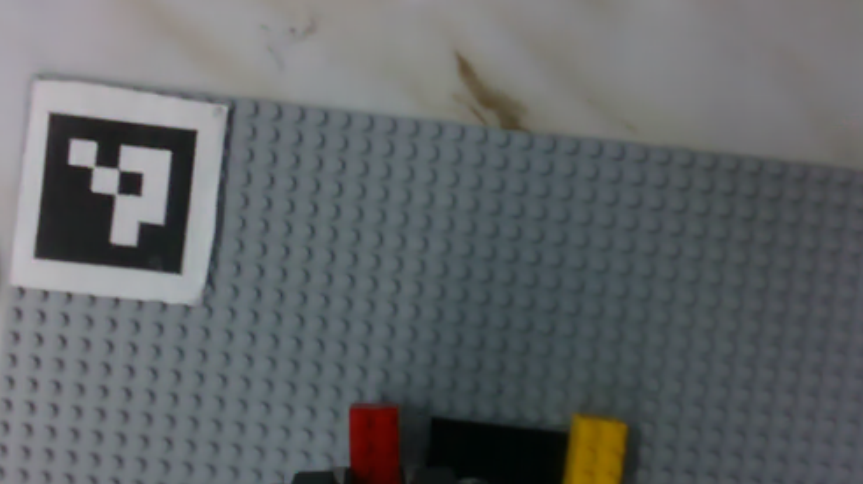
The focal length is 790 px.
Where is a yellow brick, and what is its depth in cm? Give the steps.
Position in the image: (599, 435)
Edge pixels: (567, 462), (621, 470)
Apparent span = sqrt((621 - 567)^2 + (470 - 462)^2) = 55 px
Real span: about 1.8 cm
Depth = focal length * real span / apparent span = 790 * 1.8 / 55 = 25.9 cm
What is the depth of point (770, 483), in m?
0.28
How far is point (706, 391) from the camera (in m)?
0.28
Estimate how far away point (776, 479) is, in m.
0.28
